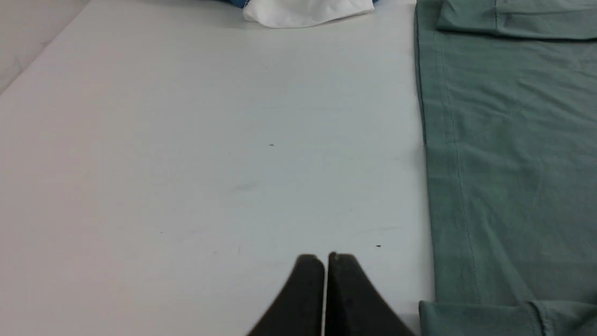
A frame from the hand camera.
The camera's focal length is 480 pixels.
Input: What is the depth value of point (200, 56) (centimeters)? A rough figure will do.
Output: 50cm
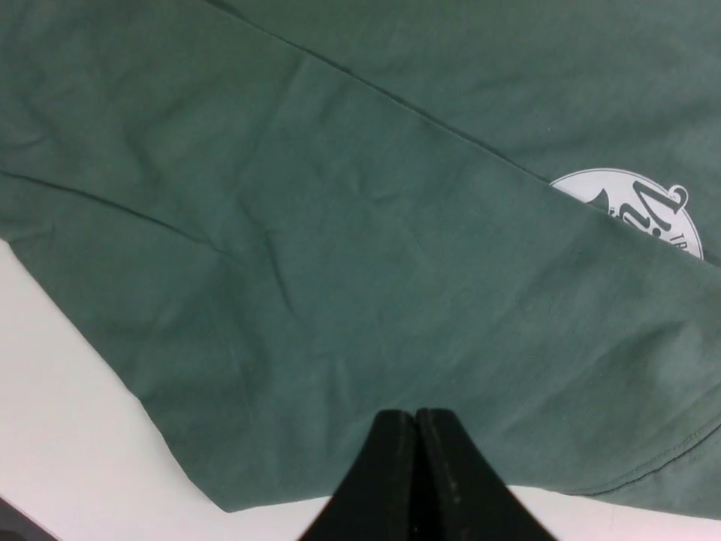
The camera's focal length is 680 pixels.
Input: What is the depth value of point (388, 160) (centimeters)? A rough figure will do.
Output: 32cm
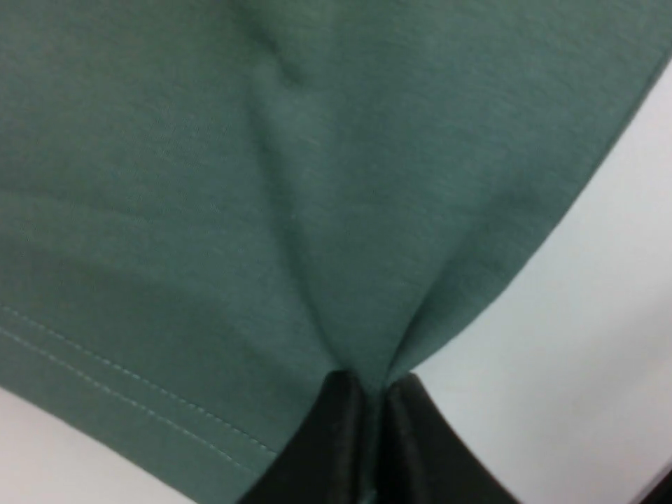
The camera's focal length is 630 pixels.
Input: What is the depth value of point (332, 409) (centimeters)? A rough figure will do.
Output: 10cm
